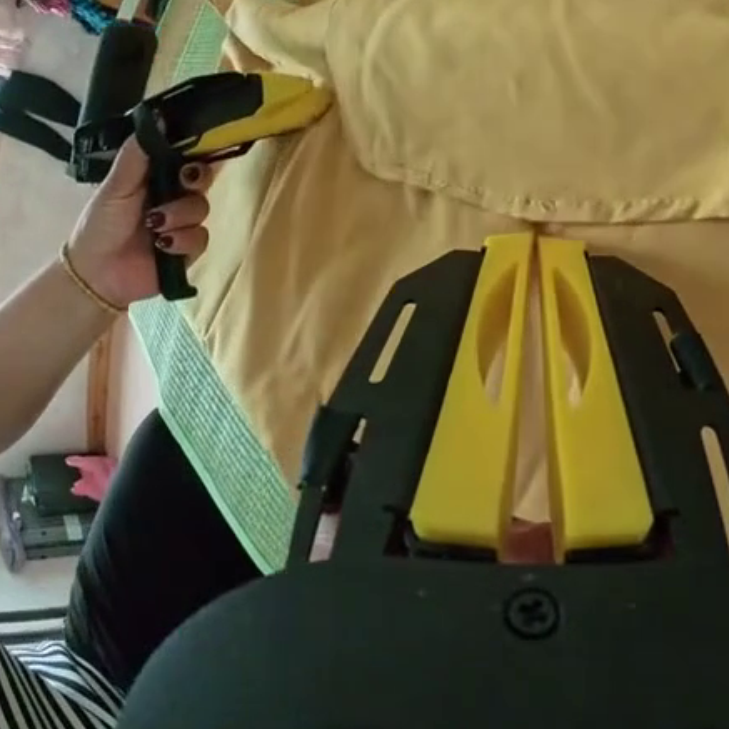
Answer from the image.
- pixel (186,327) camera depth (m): 0.521
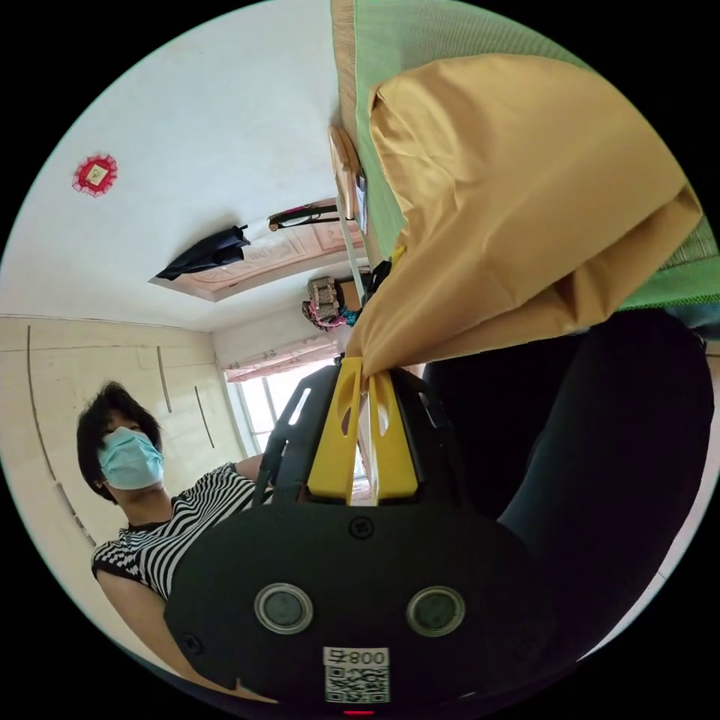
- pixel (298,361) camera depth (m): 3.543
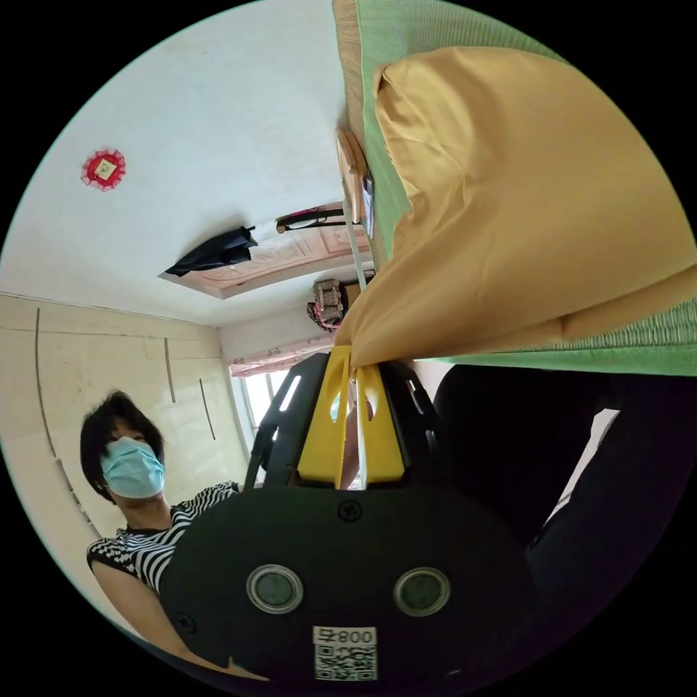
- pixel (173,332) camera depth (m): 2.543
